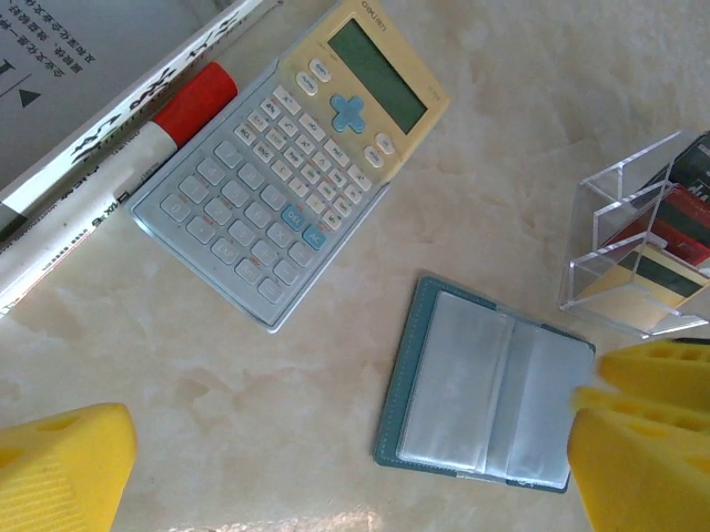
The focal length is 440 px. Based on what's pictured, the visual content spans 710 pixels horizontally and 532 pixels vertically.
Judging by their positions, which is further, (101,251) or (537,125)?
(537,125)

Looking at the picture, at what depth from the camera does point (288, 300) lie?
0.196m

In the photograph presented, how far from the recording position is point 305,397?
8.47 inches

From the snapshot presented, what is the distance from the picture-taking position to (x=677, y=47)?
379 mm

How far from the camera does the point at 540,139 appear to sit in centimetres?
29.7

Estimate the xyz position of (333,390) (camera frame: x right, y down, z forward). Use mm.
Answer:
(-7, 62, 222)

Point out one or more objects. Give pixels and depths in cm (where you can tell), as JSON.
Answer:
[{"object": "clear acrylic stand", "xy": [594, 238]}, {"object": "worktop", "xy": [499, 144], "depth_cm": 27.9}, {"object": "card holder", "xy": [483, 388], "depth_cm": 25.5}, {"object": "credit cards", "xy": [655, 227], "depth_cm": 27.6}, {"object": "pale pocket calculator", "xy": [288, 177], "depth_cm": 19.7}]

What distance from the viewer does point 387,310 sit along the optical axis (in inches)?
9.37

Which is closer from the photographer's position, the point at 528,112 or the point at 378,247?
the point at 378,247

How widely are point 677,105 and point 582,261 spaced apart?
201 millimetres

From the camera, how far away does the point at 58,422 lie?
0.266 ft

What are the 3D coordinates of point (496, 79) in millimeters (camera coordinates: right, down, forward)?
(96, -123, 279)

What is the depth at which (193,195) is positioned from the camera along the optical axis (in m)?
0.177

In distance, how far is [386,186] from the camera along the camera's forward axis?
222 millimetres

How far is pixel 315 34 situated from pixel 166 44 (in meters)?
0.079

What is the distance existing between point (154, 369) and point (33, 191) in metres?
0.083

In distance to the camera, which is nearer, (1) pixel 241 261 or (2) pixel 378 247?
(1) pixel 241 261

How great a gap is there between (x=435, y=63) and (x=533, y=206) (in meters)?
0.113
